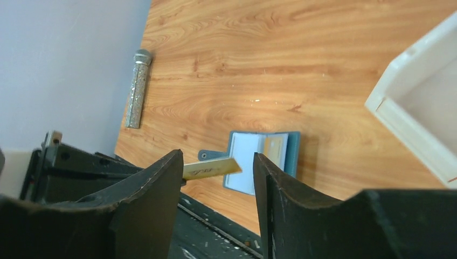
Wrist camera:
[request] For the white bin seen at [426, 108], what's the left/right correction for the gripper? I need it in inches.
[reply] 8.8 in right
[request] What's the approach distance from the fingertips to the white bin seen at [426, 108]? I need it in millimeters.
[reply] 95 mm
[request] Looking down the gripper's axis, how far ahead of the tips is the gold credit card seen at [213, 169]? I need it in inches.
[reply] 1.2 in
